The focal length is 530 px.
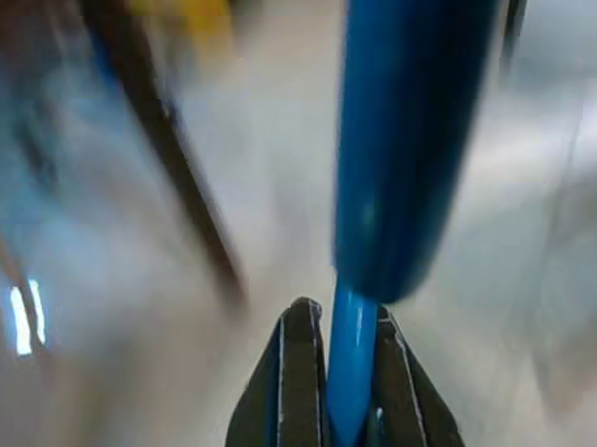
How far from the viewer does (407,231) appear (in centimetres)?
7.0

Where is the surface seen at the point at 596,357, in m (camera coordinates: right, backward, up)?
(0.498, -0.878, -0.224)

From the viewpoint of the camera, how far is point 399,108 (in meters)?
0.062

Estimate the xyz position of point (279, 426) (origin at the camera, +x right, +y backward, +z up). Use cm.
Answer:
(-0.3, -7.1, -2.8)

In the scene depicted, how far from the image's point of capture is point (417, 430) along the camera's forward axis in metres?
0.070

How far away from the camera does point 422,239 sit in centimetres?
7.1

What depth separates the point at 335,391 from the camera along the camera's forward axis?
0.077 m

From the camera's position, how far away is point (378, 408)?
7.3 centimetres

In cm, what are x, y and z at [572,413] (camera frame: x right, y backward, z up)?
(43.4, -82.8, -30.1)

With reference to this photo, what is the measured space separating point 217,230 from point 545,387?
1.941 feet

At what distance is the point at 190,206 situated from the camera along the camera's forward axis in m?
0.788

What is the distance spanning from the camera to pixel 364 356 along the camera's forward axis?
7.7 cm

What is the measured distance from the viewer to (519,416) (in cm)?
83.6
